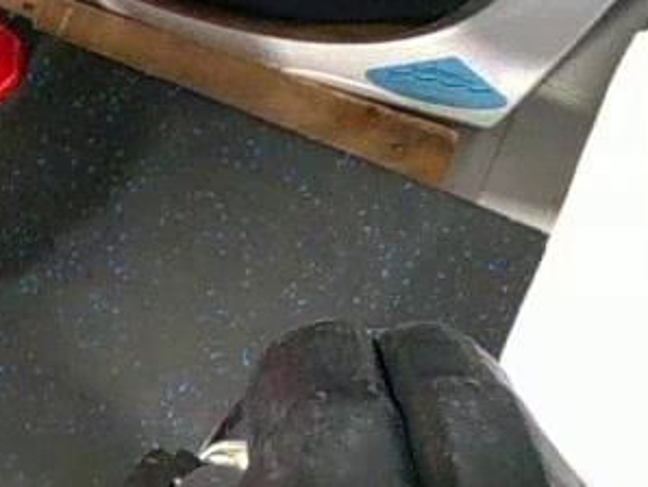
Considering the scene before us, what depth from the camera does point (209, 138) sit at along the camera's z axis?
667 mm

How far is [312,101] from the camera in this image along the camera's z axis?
0.72 meters

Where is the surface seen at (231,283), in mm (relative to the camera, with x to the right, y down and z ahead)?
(-69, 30, 650)

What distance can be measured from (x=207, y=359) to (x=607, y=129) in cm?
37.3

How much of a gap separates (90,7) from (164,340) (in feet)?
0.95

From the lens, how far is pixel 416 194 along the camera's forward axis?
2.173ft

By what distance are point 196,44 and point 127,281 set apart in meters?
0.21

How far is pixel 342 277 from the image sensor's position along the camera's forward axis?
0.65 m

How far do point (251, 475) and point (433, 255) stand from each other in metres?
0.59

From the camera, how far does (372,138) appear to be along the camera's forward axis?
72.1cm

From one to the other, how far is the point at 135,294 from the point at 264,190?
124mm

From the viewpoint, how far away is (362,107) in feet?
2.38

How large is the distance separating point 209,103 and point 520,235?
0.823 feet

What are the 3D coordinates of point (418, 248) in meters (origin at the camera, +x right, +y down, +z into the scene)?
(0.068, 0.005, 0.655)

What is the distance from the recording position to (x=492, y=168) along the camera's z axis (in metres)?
0.82

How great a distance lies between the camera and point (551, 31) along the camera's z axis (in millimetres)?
506

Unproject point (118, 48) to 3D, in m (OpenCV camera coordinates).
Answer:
(-0.169, -0.159, 0.720)

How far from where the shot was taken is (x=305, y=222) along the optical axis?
658 millimetres
